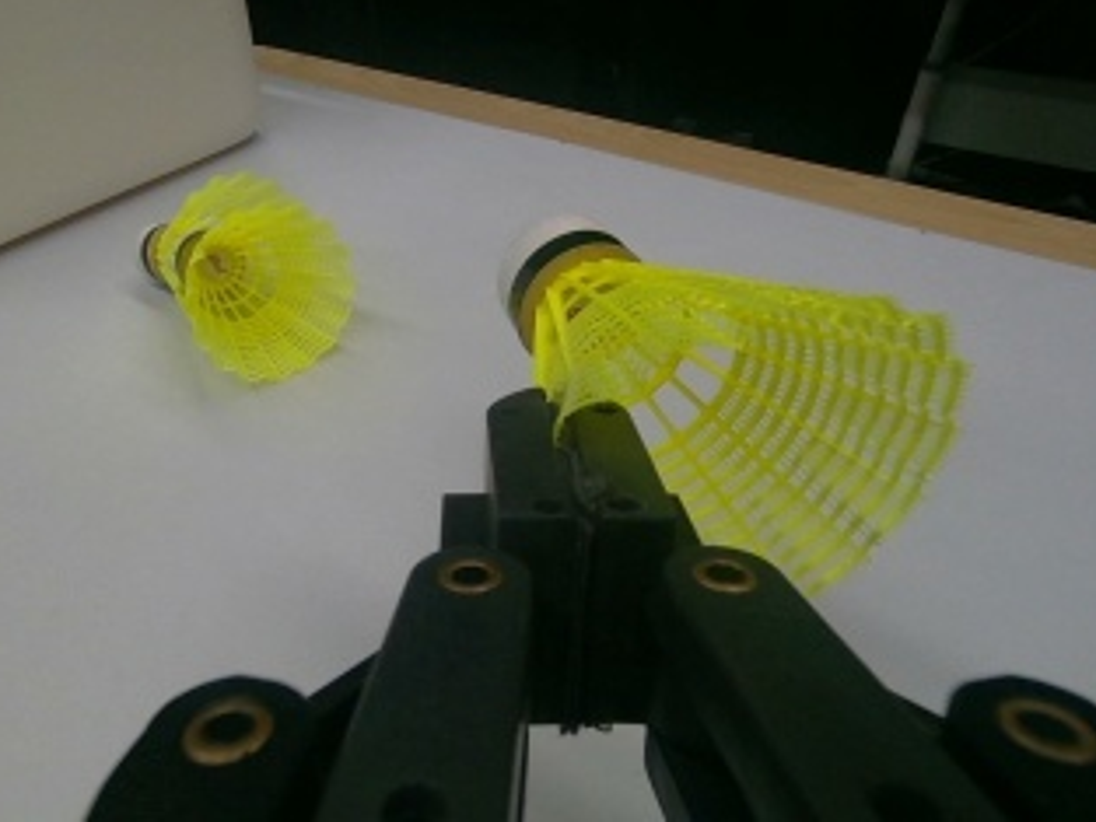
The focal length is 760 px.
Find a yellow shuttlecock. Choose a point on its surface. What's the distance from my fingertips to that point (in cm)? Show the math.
Where the fingertips would meet: pixel (545, 446), depth: about 11.2 cm
Yellow shuttlecock: pixel (246, 257), depth: about 29.7 cm
Forward = object depth - fingertip depth = 29.7 - 11.2 = 18.5 cm
Right of the fingertips: about -10.2 cm
Down from the fingertips: about -6.3 cm
Straight-line distance = sqrt(forward^2 + right^2 + down^2) = sqrt(18.5^2 + (-10.2)^2 + (-6.3)^2) = 22.0 cm
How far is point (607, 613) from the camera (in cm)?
8.2
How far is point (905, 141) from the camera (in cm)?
146.0
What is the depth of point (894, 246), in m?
0.346
